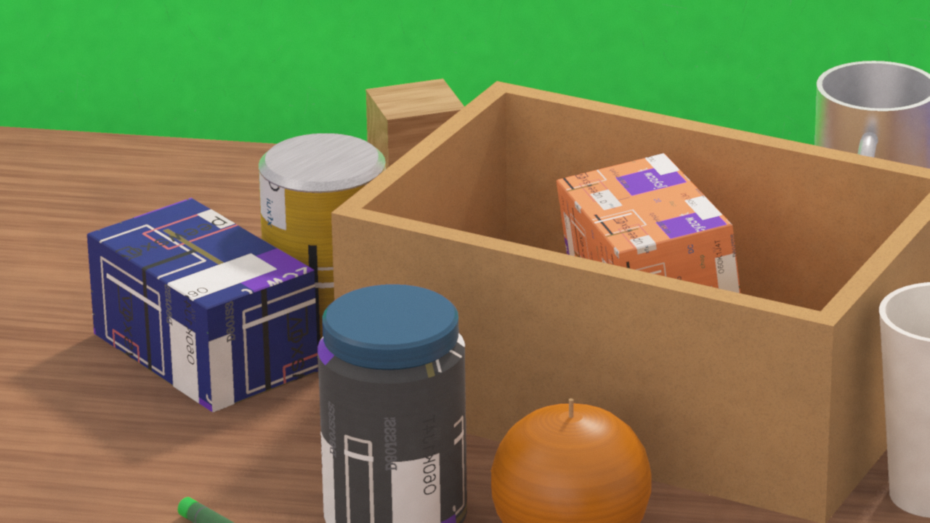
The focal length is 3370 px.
Euclidean distance the jar at (392, 407) to the box at (203, 303) ... 20cm
Distance (the spot at pixel (516, 486), the spot at pixel (803, 265)) ... 31cm
nearer to lens (the jar at (392, 407) / the spot at pixel (911, 142)) ... The jar at (392, 407)
camera depth of the box at (203, 303) ... 189cm
